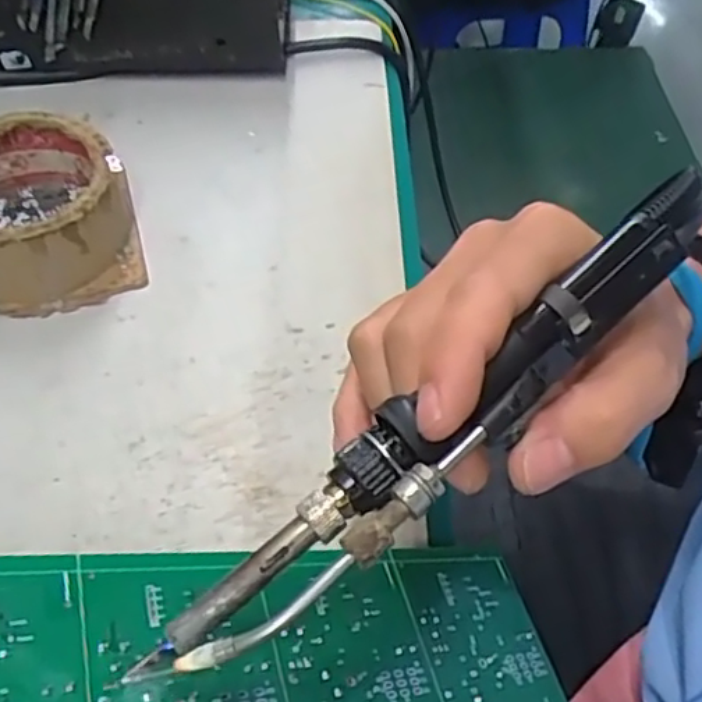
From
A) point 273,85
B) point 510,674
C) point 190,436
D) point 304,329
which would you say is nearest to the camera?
point 510,674

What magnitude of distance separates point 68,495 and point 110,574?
0.323ft

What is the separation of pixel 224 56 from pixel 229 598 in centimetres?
33.4

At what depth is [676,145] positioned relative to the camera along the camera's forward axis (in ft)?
2.802

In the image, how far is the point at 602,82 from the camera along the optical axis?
3.076ft

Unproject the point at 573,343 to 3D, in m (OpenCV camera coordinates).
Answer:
(0.064, -0.002, 0.223)

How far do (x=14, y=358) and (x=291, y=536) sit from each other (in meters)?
0.188

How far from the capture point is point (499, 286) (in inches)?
8.52

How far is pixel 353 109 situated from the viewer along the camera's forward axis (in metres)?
0.447

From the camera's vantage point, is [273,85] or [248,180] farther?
[273,85]

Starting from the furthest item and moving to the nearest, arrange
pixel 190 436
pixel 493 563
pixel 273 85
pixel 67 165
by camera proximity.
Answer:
pixel 273 85 > pixel 67 165 > pixel 190 436 > pixel 493 563

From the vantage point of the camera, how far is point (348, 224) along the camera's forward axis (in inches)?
15.32

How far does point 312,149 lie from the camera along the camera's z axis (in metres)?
0.422

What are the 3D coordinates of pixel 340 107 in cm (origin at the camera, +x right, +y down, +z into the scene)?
(-0.6, -13.9, 44.7)

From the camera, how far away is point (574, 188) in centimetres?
81.9

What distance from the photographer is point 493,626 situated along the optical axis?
267 millimetres

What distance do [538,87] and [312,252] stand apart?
675 millimetres

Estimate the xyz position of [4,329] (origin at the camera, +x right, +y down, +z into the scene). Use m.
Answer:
(-0.148, -0.010, 0.349)

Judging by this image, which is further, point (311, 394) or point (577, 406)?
point (311, 394)

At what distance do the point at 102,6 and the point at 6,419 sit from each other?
22.6 cm

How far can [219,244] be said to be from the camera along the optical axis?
37.9 cm

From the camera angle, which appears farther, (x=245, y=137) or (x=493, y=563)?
(x=245, y=137)

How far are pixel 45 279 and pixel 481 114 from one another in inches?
26.07
